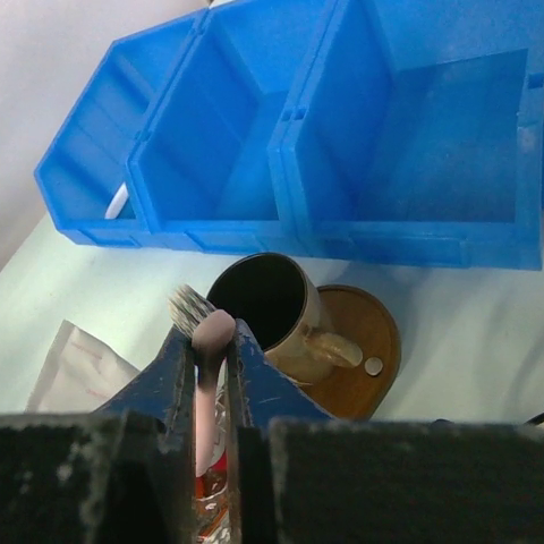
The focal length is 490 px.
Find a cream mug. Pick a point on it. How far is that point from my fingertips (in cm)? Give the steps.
Where the fingertips would meet: pixel (211, 330), depth ≈ 14.9 cm
Cream mug: pixel (264, 291), depth ≈ 30.3 cm
Forward = object depth - fingertip depth = 30.3 - 14.9 = 15.4 cm
Right of the fingertips ≈ 3.2 cm
Down from the fingertips ≈ -0.6 cm
Distance = sqrt(forward^2 + right^2 + down^2) = sqrt(15.4^2 + 3.2^2 + (-0.6)^2) = 15.7 cm
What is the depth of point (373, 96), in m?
0.42
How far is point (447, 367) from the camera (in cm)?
30.8
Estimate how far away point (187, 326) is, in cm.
13.3
